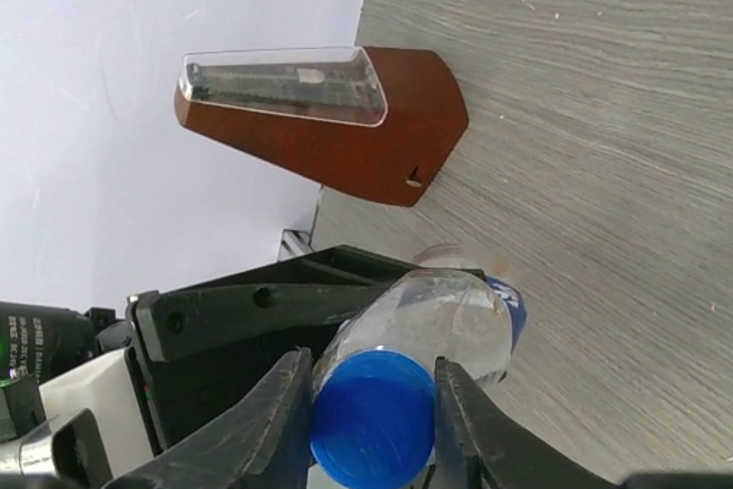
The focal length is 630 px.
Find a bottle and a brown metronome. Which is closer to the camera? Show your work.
Bottle: at (440, 317), depth: about 20.7 cm
Brown metronome: at (350, 115), depth: about 44.3 cm
Depths: 20.7 < 44.3
Closer to the camera: bottle
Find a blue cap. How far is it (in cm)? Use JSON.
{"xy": [372, 434], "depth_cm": 14.1}
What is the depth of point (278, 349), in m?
0.255
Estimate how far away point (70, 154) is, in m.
0.641
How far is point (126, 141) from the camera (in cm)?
65.8
